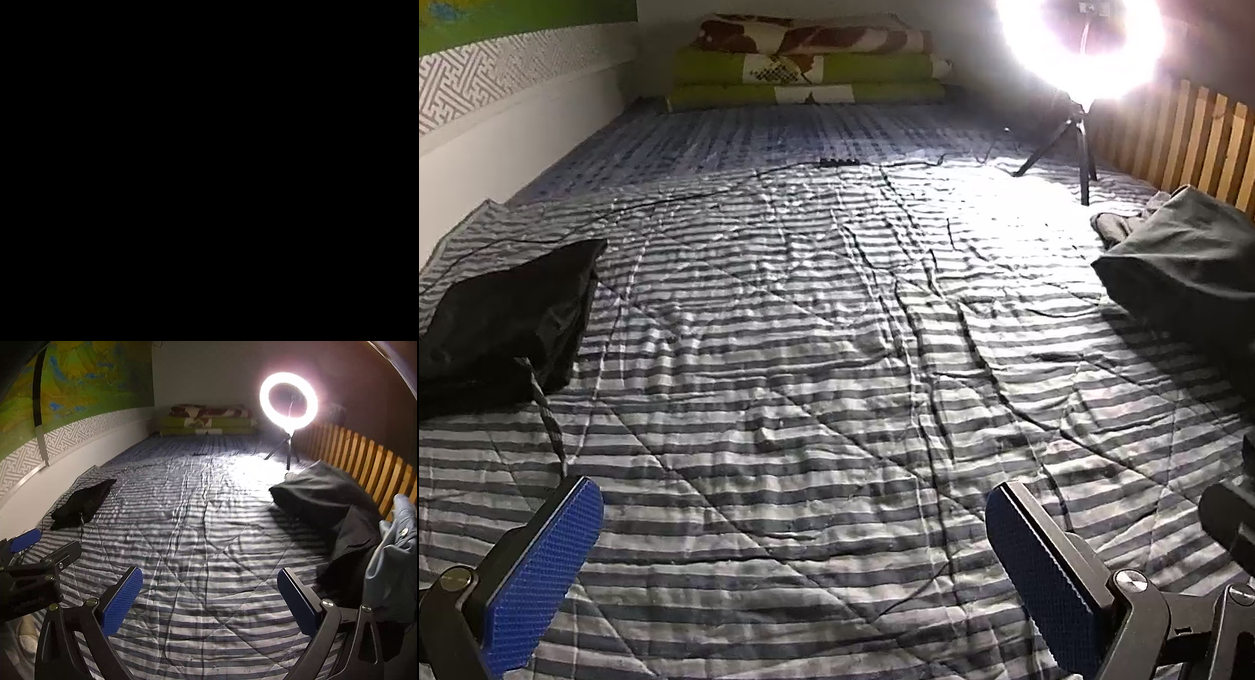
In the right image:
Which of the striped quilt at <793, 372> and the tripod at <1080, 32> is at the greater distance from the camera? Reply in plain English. As for the striped quilt at <793, 372> and the tripod at <1080, 32>, the farther away is the tripod.
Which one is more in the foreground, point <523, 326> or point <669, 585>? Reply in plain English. Between point <523, 326> and point <669, 585>, the lens is nearest to point <669, 585>.
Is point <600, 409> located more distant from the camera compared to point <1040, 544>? Yes
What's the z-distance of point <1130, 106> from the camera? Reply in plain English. Looking through the camera, point <1130, 106> is about 31.9 inches away.
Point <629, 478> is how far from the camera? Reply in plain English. Along the camera's viewing axis, point <629, 478> is 11.3 inches out.
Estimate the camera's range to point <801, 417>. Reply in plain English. The distance from the camera to point <801, 417> is 13.1 inches.
